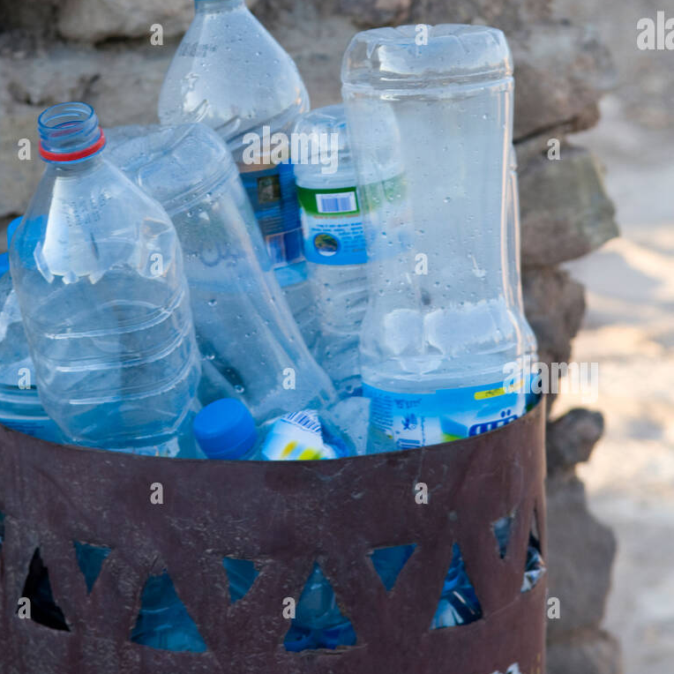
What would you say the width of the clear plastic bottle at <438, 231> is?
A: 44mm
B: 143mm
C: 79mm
C

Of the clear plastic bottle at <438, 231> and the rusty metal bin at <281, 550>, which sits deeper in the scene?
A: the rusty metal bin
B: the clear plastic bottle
B

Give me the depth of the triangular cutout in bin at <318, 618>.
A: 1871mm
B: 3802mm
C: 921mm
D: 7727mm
C

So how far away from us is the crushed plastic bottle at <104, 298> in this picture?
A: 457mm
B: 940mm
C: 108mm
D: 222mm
B

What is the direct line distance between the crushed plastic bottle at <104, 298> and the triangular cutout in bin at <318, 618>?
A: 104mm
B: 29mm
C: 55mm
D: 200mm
D

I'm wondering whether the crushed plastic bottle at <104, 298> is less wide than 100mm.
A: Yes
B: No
A

